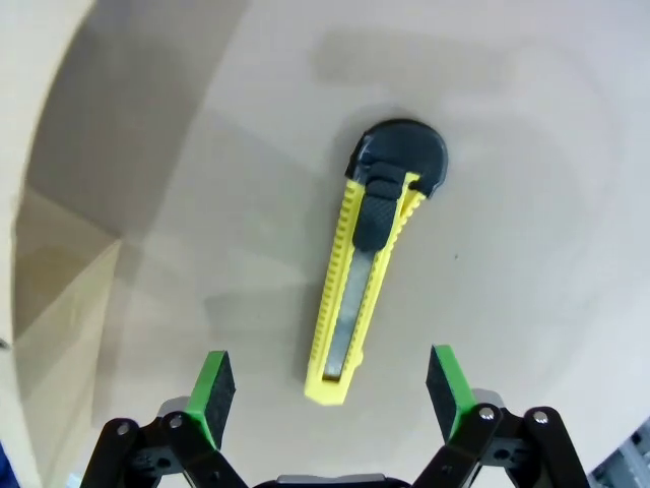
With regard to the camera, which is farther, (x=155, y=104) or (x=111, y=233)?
(x=111, y=233)

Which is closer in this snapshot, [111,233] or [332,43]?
[332,43]

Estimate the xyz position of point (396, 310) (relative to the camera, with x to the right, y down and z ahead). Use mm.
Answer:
(34, 29, 173)

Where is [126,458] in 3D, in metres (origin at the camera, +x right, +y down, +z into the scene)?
(-0.060, 0.062, 0.086)

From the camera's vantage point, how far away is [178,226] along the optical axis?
0.155 meters

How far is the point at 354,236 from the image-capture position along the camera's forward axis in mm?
145

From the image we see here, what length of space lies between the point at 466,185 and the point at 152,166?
5.29 inches

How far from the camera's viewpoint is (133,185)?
0.146 meters

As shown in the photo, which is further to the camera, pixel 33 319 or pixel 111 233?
pixel 111 233

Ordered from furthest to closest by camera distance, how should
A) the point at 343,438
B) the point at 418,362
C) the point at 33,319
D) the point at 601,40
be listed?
the point at 343,438 → the point at 418,362 → the point at 601,40 → the point at 33,319

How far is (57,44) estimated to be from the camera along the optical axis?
0.116 m

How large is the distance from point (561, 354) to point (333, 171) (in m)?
0.178

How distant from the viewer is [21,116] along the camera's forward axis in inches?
5.06

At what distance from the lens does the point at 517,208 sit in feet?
0.498

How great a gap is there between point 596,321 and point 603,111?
12.6 centimetres

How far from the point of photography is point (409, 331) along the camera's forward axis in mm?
179

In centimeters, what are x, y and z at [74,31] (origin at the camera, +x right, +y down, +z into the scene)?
(-11.2, -9.8, 11.5)

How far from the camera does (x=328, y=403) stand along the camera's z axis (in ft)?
0.618

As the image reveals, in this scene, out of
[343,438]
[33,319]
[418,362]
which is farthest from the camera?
[343,438]

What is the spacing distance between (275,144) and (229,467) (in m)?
0.115

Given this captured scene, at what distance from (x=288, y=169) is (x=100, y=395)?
0.199 metres

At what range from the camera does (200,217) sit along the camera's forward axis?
153mm

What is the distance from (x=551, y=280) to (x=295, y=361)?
142 mm
